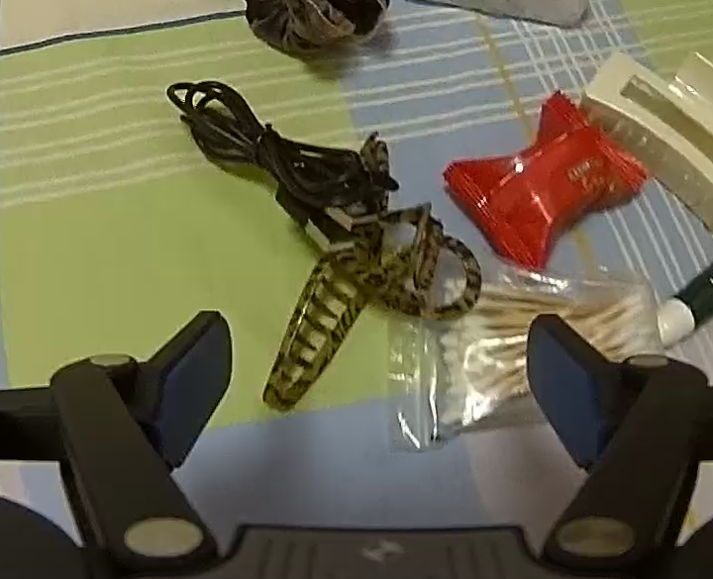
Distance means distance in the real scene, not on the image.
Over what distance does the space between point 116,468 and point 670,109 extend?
0.858ft

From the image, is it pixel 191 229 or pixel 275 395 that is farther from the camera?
pixel 191 229

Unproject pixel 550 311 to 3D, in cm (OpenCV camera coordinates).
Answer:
(6.4, 0.8, 24.0)

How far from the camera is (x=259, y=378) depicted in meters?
0.25

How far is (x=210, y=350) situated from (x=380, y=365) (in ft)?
0.40

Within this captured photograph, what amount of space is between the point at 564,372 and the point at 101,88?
231 mm

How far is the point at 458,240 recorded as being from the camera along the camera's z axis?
9.75 inches

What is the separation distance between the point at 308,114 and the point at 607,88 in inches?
4.70

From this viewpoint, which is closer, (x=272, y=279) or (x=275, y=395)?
(x=275, y=395)

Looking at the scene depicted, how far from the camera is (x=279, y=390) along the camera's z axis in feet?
0.79

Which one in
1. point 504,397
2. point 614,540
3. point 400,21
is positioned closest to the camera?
point 614,540

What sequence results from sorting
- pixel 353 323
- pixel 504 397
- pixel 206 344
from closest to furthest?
1. pixel 206 344
2. pixel 504 397
3. pixel 353 323

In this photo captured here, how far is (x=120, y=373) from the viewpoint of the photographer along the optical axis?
109mm

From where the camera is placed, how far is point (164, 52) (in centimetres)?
29.0

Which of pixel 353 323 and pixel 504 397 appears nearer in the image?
pixel 504 397

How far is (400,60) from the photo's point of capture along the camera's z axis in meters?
0.30

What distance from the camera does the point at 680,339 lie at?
0.26 metres

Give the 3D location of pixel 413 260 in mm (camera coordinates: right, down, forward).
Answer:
(18, -9, 235)

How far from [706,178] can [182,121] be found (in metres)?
0.20

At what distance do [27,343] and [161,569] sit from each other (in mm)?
205

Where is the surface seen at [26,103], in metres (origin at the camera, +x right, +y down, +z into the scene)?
(-0.137, -0.072, 0.276)

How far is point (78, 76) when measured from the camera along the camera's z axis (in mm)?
282

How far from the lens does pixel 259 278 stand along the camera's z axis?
260 mm
